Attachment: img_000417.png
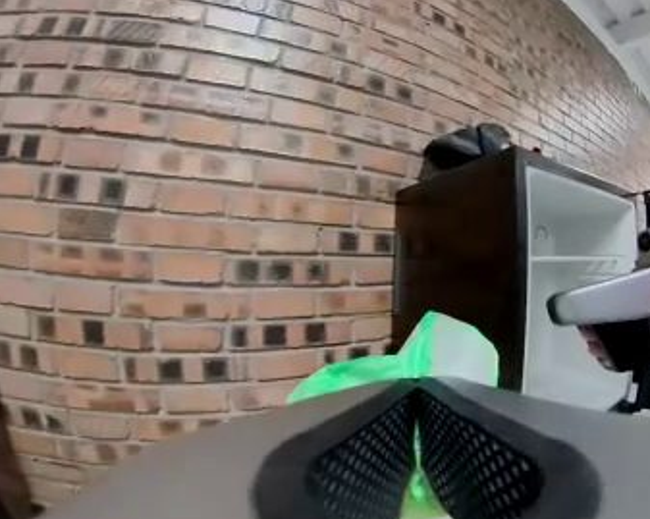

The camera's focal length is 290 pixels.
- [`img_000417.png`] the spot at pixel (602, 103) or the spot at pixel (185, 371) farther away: the spot at pixel (602, 103)
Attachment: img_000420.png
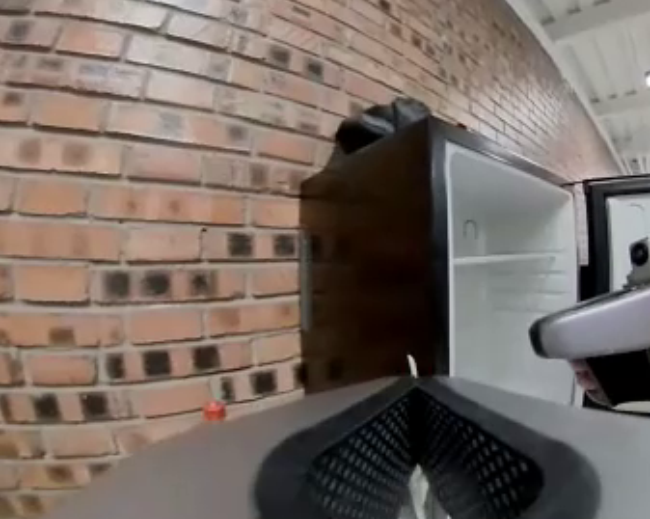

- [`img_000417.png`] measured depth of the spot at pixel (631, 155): 116.7 cm
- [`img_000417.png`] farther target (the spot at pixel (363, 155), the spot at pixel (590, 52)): the spot at pixel (590, 52)
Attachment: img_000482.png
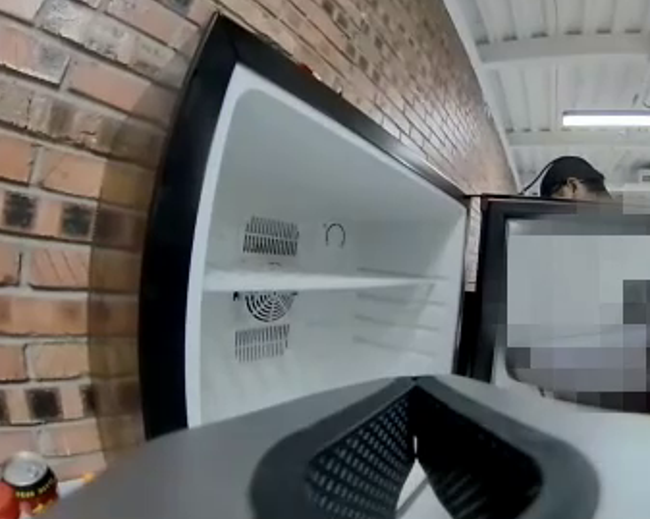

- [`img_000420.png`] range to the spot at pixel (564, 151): 134.4 cm
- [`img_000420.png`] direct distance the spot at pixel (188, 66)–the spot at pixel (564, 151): 196.8 cm
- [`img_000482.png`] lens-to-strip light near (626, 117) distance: 158.6 cm
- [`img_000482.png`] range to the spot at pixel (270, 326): 38.0 cm
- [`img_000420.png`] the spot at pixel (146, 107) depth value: 40.3 cm
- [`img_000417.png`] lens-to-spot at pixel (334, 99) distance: 58.9 cm
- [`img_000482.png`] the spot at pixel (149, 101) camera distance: 36.0 cm
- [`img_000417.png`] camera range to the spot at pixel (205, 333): 53.7 cm
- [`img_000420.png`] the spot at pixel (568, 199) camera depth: 39.7 cm
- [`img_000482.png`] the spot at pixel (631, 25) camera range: 93.7 cm
